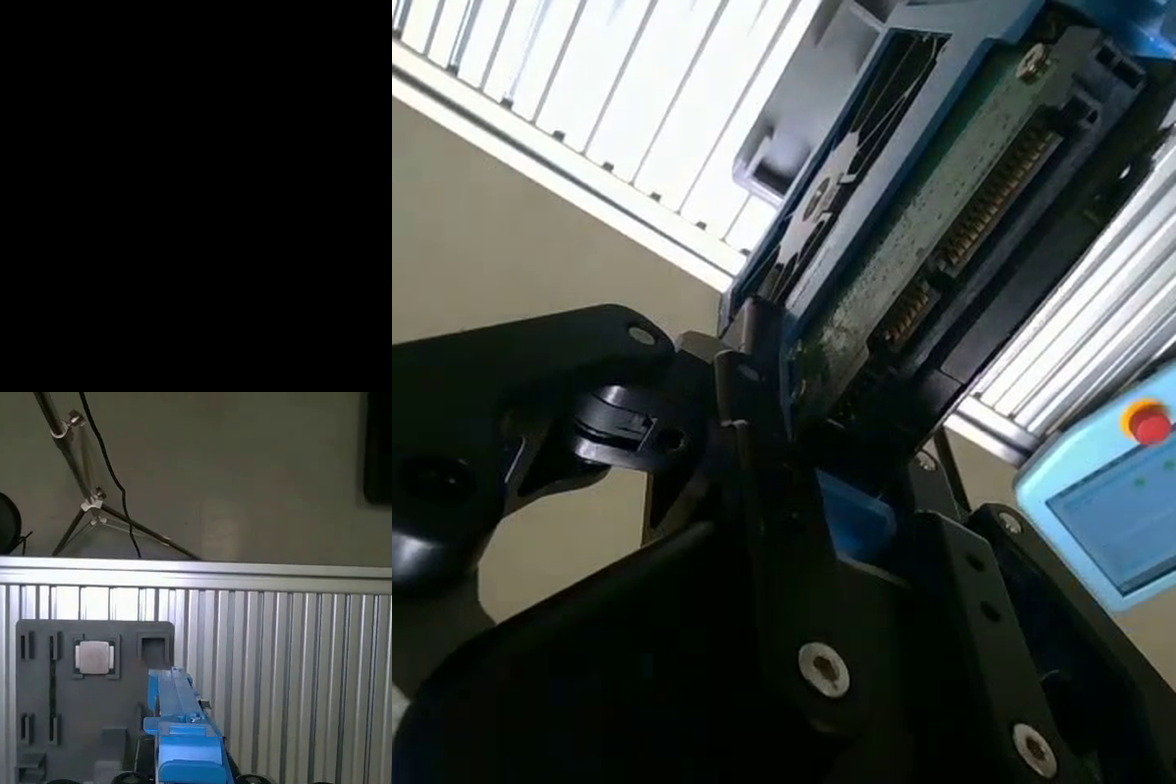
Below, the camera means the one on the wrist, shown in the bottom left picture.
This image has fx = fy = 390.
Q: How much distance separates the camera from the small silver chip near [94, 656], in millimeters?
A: 497mm
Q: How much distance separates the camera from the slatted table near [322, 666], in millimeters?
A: 530mm
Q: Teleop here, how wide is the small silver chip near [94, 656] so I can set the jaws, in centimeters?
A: 5.0cm
